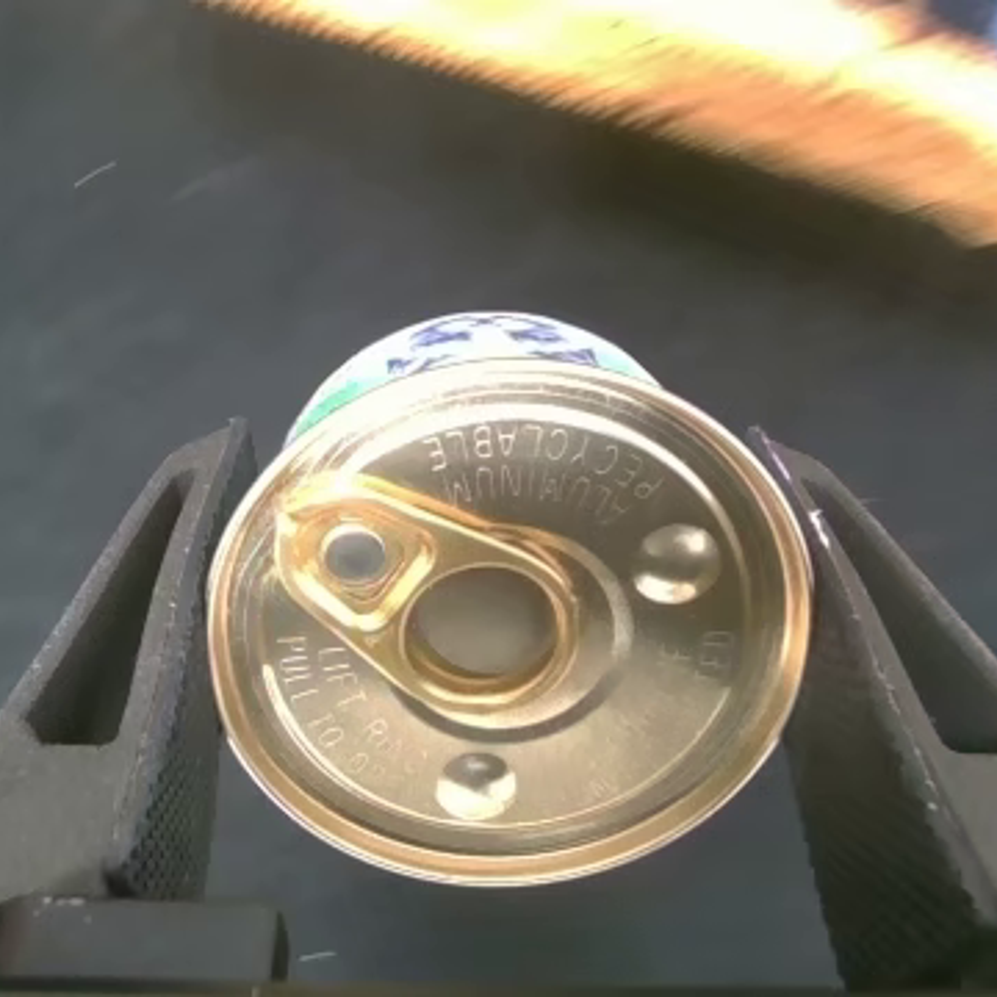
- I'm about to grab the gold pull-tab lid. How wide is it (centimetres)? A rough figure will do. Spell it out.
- six centimetres
